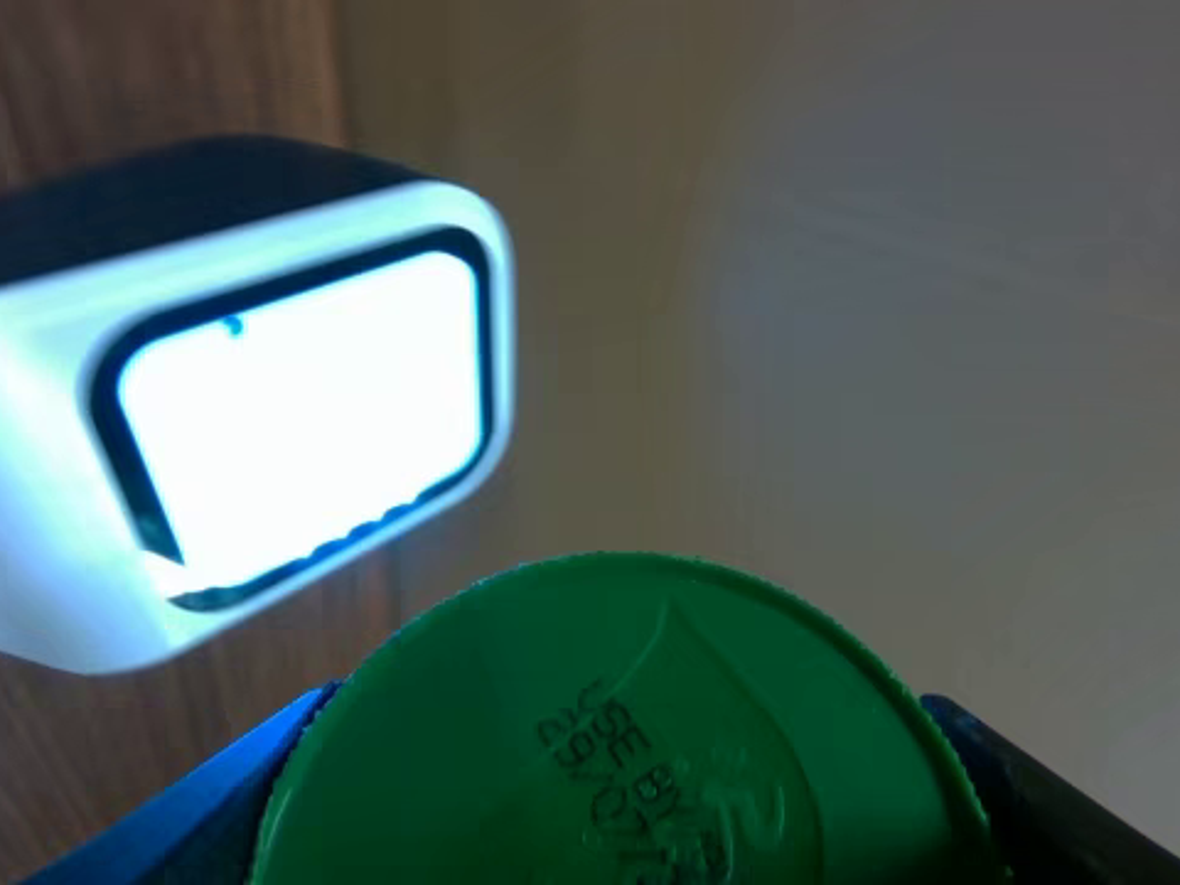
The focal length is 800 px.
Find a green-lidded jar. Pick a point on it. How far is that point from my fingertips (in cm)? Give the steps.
Where the fingertips would meet: at (627, 733), depth ≈ 9.5 cm
Green-lidded jar: at (623, 723), depth ≈ 7.2 cm
Ahead = object depth - fingertip depth = 7.2 - 9.5 = -2.3 cm
Right of the fingertips ≈ 0.0 cm
Down from the fingertips ≈ -0.9 cm
Distance = sqrt(ahead^2 + right^2 + down^2) = sqrt((-2.3)^2 + 0.0^2 + (-0.9)^2) = 2.5 cm
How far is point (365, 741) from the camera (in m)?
0.070
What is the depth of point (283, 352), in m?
0.154
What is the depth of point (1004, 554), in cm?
22.9
